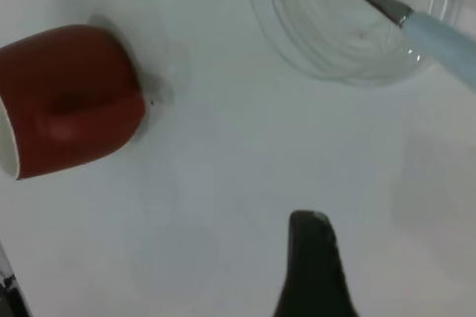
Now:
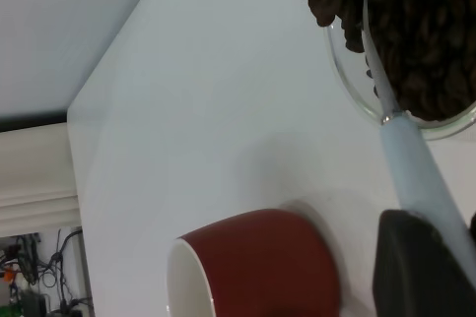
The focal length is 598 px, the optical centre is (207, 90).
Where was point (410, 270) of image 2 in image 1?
on the gripper
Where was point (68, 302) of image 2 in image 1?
[3, 284]
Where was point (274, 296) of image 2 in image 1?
[64, 85]
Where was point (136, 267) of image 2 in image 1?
[21, 188]
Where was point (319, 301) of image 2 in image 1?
[112, 86]
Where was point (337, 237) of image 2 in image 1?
[123, 33]
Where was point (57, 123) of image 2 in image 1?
out of view
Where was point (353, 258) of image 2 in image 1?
[136, 43]
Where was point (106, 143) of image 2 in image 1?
out of view
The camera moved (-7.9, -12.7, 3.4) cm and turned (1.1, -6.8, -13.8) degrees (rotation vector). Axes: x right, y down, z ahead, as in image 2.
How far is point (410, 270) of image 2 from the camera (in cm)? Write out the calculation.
In image 1: it moves with the camera, so can't triangulate
Estimated depth ≈ 9.8 cm
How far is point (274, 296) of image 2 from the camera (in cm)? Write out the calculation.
In image 1: (64, 85)
Lens distortion: small
With the camera's turn undone = (64, 85) rotated by (-1.1, 6.8, 13.8) degrees = (140, 72)
Parallax in y = 72 - 296 = -224 px
Pixels from centre = 72 - 90 = -18 px
Depth = (focal length × move down - pixels from centre × move ahead) / parallax = (598 × (-12.7) - (-18) × 3.4) / (-224) = (-7594.6 - (-61.2)) / (-224) = -7533.4 / (-224) = 33.6 cm
